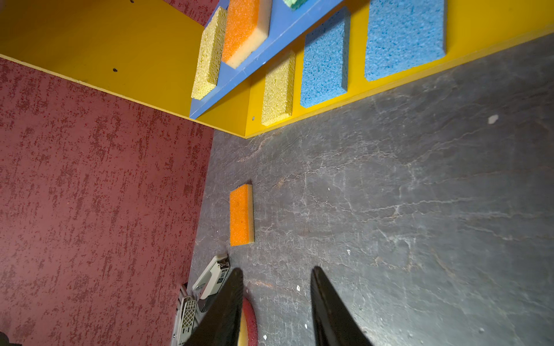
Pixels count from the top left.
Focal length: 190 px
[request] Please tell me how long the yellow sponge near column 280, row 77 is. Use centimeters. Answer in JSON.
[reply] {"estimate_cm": 11.5}
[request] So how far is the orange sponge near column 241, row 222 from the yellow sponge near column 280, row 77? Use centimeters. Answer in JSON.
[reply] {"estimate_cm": 28.5}
